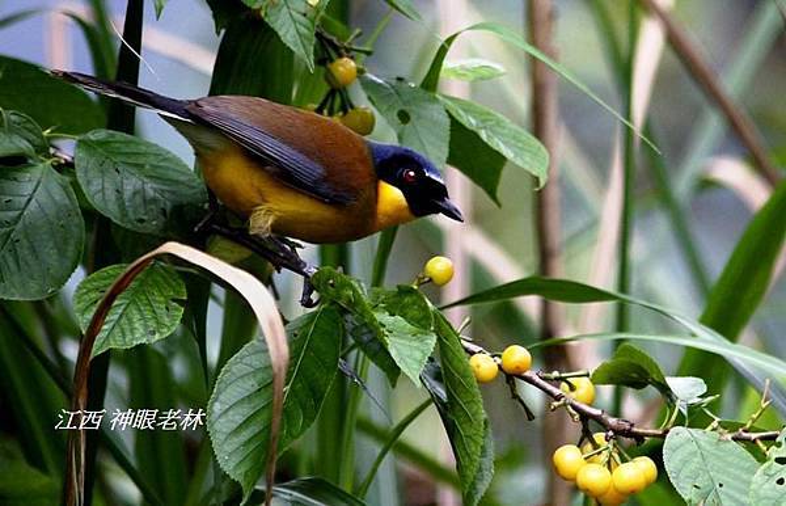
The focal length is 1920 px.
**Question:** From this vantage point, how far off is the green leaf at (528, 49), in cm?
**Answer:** About 91.9 centimetres

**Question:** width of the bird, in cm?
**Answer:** About 6.5 centimetres

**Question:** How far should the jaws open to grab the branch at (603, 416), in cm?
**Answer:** About 0.6 centimetres

